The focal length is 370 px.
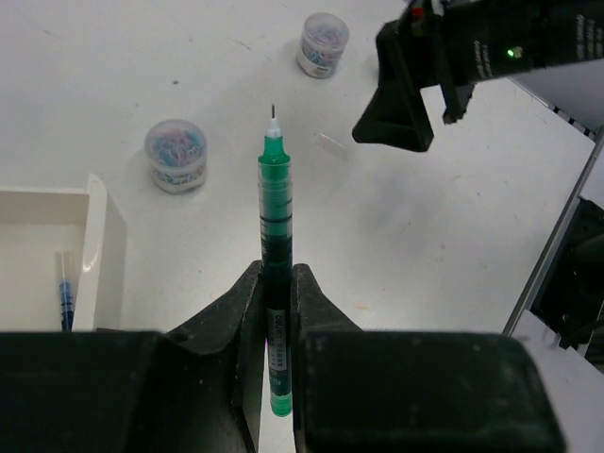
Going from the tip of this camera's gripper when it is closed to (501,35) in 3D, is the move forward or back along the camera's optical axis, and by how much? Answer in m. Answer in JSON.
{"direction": "forward", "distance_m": 0.089}

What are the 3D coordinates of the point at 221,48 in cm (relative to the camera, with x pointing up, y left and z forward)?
(23.7, 9.6, 48.2)

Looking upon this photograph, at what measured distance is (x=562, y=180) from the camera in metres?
0.519

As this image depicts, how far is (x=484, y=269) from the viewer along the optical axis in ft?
1.441

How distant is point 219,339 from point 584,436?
490 mm

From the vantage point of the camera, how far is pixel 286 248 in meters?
0.117

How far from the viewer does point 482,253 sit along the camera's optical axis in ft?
1.466

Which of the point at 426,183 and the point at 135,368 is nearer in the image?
the point at 135,368

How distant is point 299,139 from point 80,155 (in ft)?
0.800

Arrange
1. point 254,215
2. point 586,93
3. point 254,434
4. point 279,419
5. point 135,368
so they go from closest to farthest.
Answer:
point 135,368 → point 254,434 → point 279,419 → point 254,215 → point 586,93

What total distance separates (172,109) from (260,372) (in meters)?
0.392

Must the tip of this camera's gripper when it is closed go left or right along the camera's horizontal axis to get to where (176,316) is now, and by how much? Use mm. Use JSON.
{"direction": "left", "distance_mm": 108}

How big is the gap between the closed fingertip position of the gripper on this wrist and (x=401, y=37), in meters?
0.190

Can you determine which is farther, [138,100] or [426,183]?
[426,183]

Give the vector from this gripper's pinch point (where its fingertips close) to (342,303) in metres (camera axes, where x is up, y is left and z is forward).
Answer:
(-0.060, -0.055, 0.239)

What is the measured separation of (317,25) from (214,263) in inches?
12.62

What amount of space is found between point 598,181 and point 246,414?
640 millimetres

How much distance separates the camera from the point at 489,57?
0.249 m

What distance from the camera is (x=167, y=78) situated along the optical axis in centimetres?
44.8

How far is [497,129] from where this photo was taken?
531 millimetres

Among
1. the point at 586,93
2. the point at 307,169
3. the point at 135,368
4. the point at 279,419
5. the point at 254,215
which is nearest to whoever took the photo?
the point at 135,368

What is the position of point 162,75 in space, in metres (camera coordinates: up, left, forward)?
(0.187, 0.161, 0.448)

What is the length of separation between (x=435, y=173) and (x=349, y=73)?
18.2 cm

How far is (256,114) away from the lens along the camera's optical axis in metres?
0.455

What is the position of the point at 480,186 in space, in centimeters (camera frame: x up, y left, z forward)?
(5.7, -24.5, 48.5)

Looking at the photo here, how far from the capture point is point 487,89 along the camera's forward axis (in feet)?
1.834

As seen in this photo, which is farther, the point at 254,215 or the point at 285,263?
the point at 254,215
